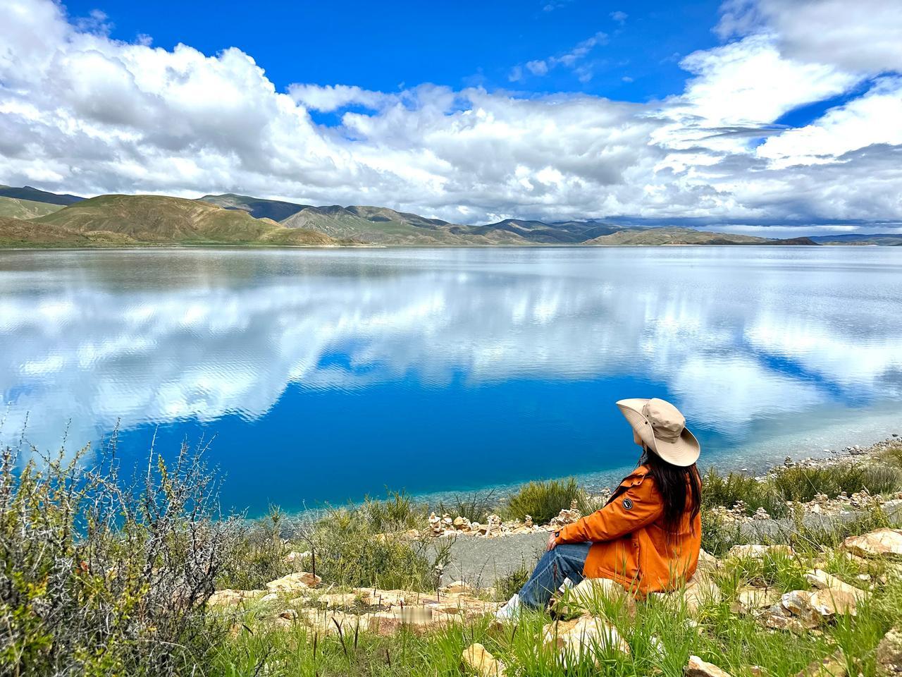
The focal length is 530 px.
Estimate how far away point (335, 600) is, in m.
4.031
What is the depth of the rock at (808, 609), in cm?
285.5
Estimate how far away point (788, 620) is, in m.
2.836
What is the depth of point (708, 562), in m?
4.172
